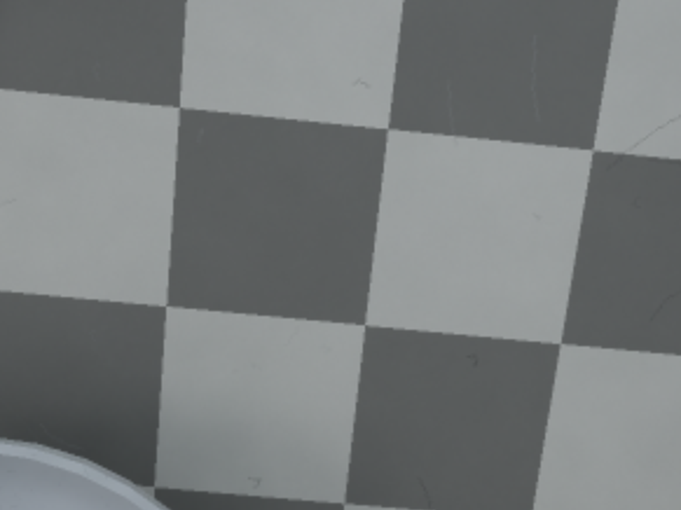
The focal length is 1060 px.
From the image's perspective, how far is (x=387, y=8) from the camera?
28.5cm

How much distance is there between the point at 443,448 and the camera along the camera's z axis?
0.319m

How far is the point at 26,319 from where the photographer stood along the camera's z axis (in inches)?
12.08

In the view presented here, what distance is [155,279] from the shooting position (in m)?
0.304

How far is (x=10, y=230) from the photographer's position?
0.300 m

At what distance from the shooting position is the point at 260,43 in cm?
28.7

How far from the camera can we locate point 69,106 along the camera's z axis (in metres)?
0.291

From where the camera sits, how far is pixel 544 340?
1.018 feet
